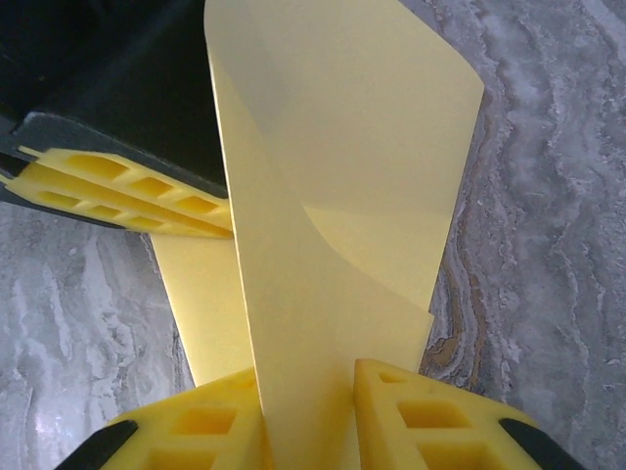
Which is farther from the spot the photo was taken from, the spot at 550,56 or the paper at pixel 333,147?
=> The spot at 550,56 lies farther out.
Is the spot at 407,308 nearer the camera than the spot at 518,67, or is it the reverse?
=> The spot at 407,308 sits closer.
For this image, determine the depth of the spot at 14,155.
=> Maybe 2.8 in.
Could you estimate how far the spot at 592,229 is from the camera?
=> It's about 5.0 in away.
What's the z-distance of the spot at 377,208 from the camera?
=> It's 4.7 in away.
What's the camera depth reading for the spot at 260,118?
=> Somewhere near 3.6 in.
dist the paper at pixel 333,147 to the spot at 592,229?
=> 3.6 in or so.
